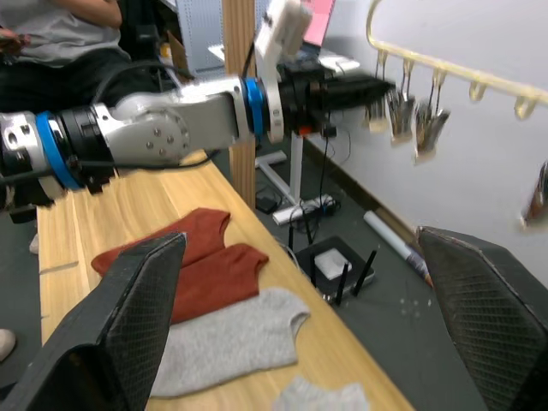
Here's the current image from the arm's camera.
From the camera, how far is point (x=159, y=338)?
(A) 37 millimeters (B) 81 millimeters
(B) 81 millimeters
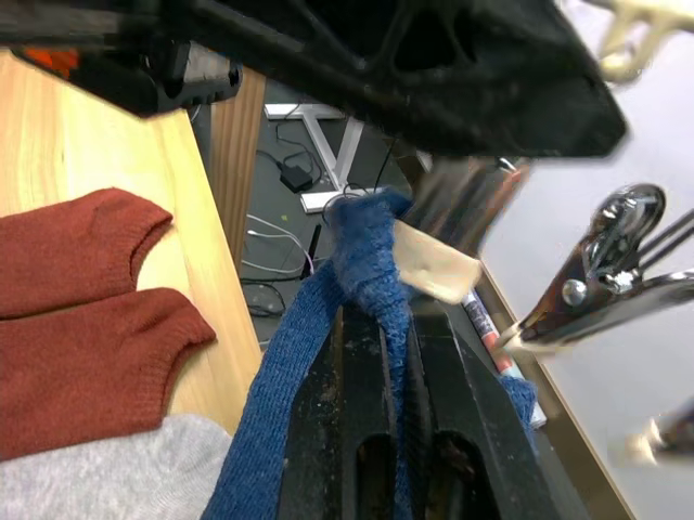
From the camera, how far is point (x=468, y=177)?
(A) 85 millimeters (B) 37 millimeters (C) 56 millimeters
(A) 85 millimeters
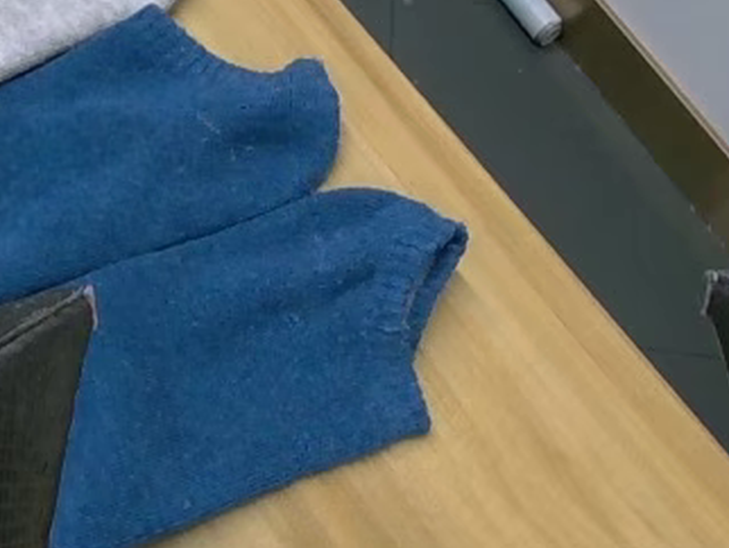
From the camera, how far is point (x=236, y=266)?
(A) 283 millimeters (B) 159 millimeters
(A) 283 millimeters
